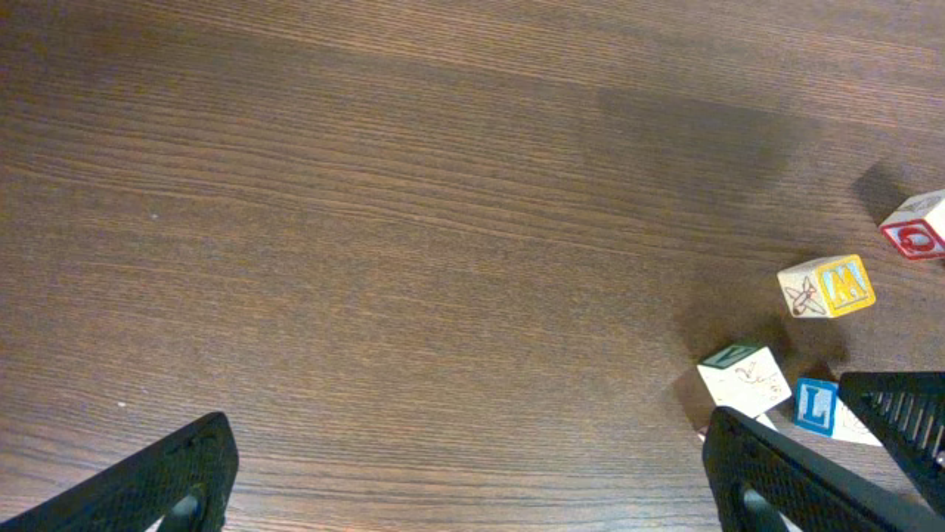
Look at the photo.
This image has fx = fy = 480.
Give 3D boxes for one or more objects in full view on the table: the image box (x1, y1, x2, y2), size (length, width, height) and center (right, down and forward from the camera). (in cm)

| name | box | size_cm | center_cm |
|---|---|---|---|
| wooden letter block | [778, 254, 876, 318] | [3.5, 3.3, 3.1] | [21.0, 1.2, 28.6] |

